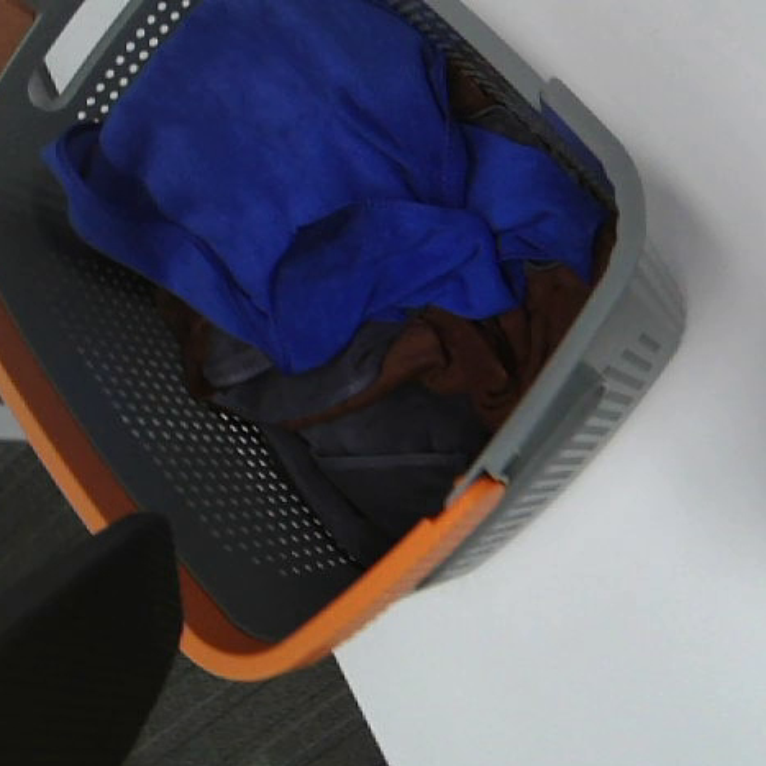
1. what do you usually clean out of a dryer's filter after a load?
lint
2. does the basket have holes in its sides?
yes, lots of small ones
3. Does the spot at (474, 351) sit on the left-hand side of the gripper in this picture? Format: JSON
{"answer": true}
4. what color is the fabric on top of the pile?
blue
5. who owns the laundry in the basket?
can't tell from the photo
